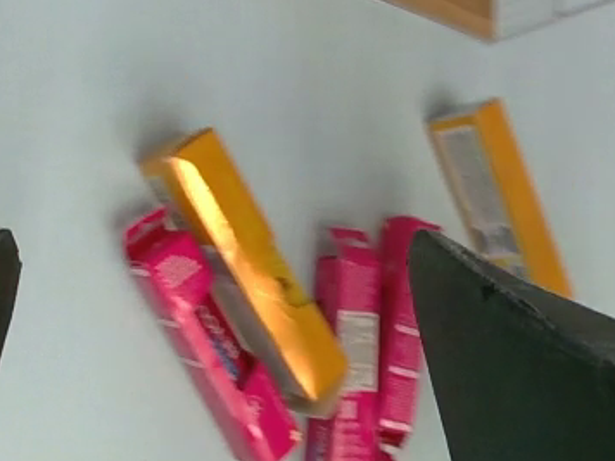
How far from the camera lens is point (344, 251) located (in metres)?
0.497

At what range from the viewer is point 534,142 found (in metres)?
0.681

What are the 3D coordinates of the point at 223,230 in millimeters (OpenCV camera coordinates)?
(-52, 0, 412)

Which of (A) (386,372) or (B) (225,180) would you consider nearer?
(B) (225,180)

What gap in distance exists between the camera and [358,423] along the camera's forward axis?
49.1cm

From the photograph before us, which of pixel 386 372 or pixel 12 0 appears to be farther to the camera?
pixel 386 372

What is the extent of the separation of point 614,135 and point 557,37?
130 millimetres

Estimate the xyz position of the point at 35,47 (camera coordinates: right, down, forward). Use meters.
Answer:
(-0.168, -0.113, 0.391)

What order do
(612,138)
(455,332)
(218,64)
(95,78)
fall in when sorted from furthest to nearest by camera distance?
(612,138) → (218,64) → (95,78) → (455,332)

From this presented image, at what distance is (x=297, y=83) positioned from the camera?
0.512m

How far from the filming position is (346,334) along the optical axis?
48.9 centimetres

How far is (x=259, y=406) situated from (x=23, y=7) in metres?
0.291

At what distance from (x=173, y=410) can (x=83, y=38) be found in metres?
0.247

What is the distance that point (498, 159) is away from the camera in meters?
0.572

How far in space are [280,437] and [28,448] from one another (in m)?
0.156

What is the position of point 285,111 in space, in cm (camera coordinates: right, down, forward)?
(-1.7, -9.0, 50.4)

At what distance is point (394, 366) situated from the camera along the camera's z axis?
1.674ft

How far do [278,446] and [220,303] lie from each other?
3.86 inches

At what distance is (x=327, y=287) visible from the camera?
50.0cm

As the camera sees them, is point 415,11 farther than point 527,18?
No

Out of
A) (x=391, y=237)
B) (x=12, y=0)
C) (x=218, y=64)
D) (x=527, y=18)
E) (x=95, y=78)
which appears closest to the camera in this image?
(x=12, y=0)

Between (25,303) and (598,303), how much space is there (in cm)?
57.1

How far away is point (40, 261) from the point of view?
39.1 centimetres
